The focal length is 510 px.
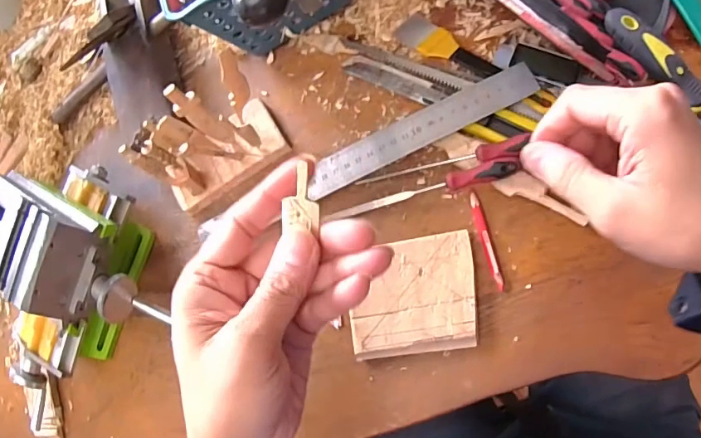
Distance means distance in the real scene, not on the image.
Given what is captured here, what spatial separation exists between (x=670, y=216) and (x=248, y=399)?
20.7 cm

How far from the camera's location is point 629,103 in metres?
0.201

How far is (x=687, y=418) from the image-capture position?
1.426ft

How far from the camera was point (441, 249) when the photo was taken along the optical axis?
14.22 inches

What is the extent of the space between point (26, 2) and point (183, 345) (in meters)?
0.635

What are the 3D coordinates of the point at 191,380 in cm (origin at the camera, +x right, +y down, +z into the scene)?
(-7.6, 7.5, 22.3)

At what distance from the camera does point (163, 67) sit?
444 millimetres

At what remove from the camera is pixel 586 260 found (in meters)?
0.344

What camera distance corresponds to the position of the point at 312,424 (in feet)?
1.211

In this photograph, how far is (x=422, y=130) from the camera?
1.236 feet

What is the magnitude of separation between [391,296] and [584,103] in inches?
7.74

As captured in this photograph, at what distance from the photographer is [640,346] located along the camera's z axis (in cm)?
31.8

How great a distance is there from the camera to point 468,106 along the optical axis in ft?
1.209

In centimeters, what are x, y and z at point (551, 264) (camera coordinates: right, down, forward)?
(14.6, 3.4, 35.1)

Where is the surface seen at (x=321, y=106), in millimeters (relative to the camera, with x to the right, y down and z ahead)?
(-26, -95, 427)
